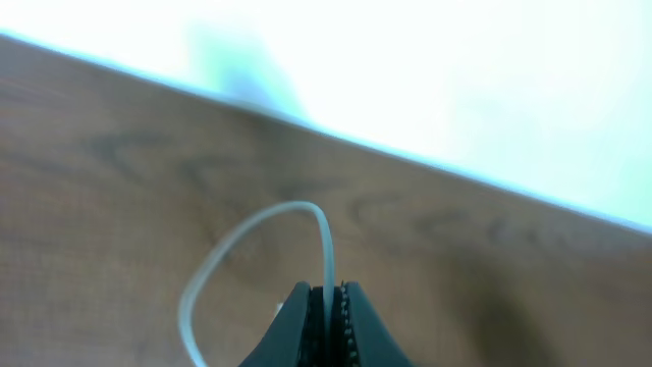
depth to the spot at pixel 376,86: 14.7in
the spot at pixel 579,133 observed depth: 16.7in
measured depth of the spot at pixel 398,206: 18.3in
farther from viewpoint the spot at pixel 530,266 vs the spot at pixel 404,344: The spot at pixel 530,266
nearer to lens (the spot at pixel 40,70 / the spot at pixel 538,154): The spot at pixel 40,70
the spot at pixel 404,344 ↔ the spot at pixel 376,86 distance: 11.9in
